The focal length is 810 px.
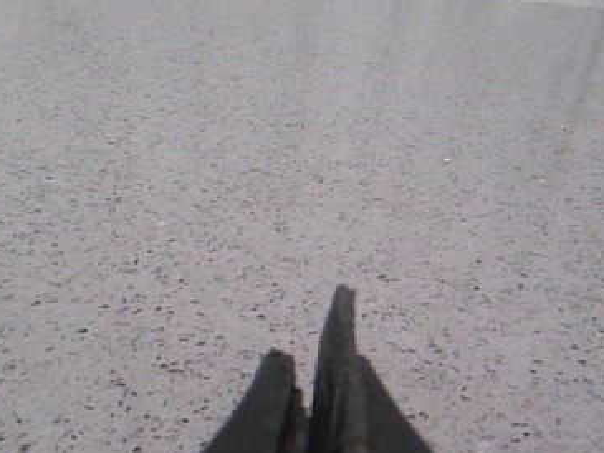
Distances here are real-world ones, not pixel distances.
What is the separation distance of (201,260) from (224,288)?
20 mm

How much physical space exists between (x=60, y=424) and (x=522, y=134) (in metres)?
0.29

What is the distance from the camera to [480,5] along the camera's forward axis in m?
0.70

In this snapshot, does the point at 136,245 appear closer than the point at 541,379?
No

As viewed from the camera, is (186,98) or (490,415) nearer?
(490,415)

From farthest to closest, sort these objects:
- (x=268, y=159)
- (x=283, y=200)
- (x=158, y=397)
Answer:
1. (x=268, y=159)
2. (x=283, y=200)
3. (x=158, y=397)

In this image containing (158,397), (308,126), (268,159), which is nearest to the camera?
(158,397)

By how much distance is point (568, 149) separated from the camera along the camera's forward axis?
1.345ft

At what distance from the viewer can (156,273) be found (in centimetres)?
27.7

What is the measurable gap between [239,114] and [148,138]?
57mm

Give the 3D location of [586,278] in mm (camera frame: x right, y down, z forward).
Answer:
(104, 19, 295)

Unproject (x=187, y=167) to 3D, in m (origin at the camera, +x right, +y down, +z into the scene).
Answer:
(-0.050, -0.026, 0.355)

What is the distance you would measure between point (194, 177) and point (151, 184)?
19 millimetres

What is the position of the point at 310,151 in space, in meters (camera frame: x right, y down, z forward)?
(0.004, -0.035, 0.381)

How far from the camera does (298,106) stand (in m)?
0.43

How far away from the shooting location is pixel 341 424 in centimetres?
9.8

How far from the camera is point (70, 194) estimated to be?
0.32 meters

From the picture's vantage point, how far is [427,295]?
27.8 cm

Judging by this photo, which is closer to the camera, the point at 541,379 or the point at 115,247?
the point at 541,379

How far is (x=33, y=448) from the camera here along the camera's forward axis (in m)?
0.20

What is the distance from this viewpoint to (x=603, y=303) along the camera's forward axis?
0.28 m

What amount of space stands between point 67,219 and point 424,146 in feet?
0.59

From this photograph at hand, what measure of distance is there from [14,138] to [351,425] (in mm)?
311
